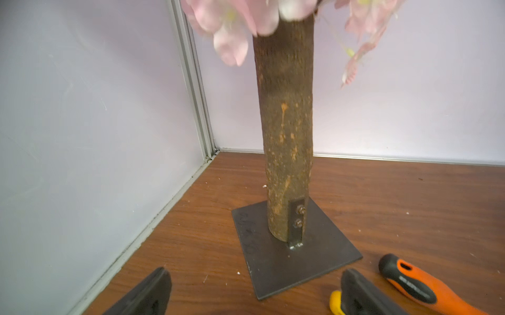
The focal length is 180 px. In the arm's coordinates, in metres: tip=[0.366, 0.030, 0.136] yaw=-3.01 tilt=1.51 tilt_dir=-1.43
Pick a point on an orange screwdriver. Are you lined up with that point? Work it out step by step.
Orange screwdriver: pixel (425, 285)
Going straight down, the gripper lands: below the picture
Offset right in the picture ~ 0.166 m
Offset up in the picture ~ 0.041 m
Picture right, in the arm's axes = (cos(yaw), sin(yaw)) = (cos(-3.01), sin(-3.01)) = (-0.991, -0.131)
Picture up, in the arm's axes = (-sin(yaw), cos(yaw)) = (0.131, -0.991)
Move = offset right * picture right + offset up * picture up = 0.166 * (-0.991, -0.131) + 0.041 * (0.131, -0.991) = (-0.159, -0.062) m
Goal = tip + move = (0.366, 0.030) + (-0.159, -0.062) = (0.207, -0.032) m
Distance to move = sqrt((-0.159)**2 + (-0.062)**2) = 0.171 m
Lined up (within 0.02 m)? 0.171 >= 0.02, so no
